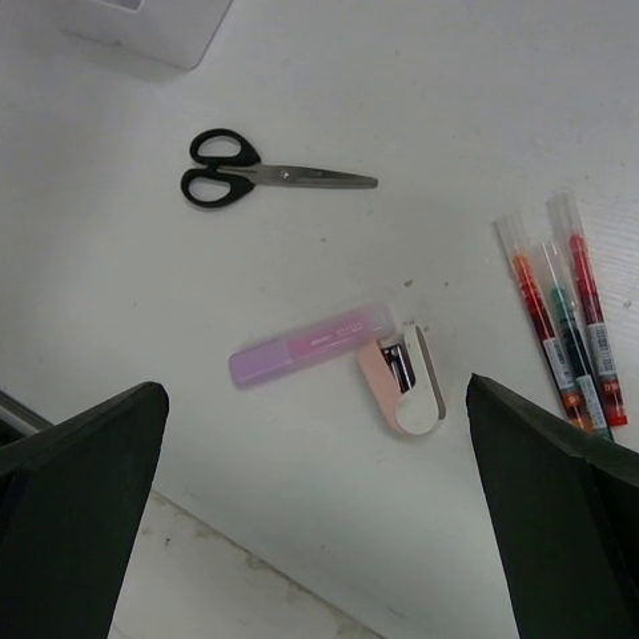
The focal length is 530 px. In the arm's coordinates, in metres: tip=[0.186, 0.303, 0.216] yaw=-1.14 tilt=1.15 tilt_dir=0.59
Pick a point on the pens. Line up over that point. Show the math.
Pens: pixel (565, 326)
Going straight down, the gripper lands at: (424, 423)
Error right in the picture ≈ 0.082 m
Error up in the picture ≈ 0.054 m
Picture right, in the arm's axes = (cos(yaw), sin(yaw)) = (cos(-1.14), sin(-1.14)) = (0.418, -0.909)
Picture up, in the arm's axes = (-sin(yaw), cos(yaw)) = (0.909, 0.418)
Move = error right × picture right + error up × picture up = 0.082 × (0.418, -0.909) + 0.054 × (0.909, 0.418) = (0.083, -0.052) m
Target = tip + move = (0.186, 0.303) + (0.083, -0.052) = (0.269, 0.251) m
Length of the move = √(0.083² + (-0.052)²) = 0.098 m
Lined up to begin with (within 0.02 m)? 0.098 ≥ 0.02, so no
